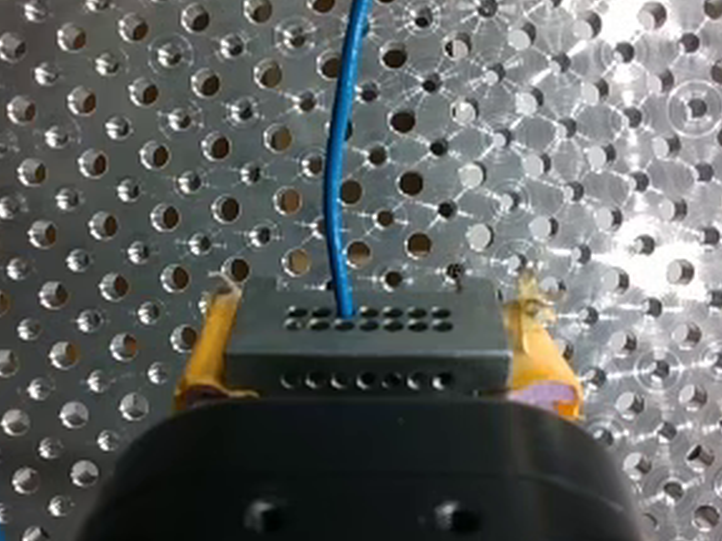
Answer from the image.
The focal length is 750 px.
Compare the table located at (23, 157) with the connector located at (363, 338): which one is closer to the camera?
connector

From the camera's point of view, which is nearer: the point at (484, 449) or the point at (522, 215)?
point at (484, 449)

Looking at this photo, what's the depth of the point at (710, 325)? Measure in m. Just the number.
0.243

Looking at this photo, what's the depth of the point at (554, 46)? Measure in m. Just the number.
0.238

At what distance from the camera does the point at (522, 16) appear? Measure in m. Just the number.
0.238

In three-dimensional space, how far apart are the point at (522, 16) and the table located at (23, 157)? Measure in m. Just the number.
0.166

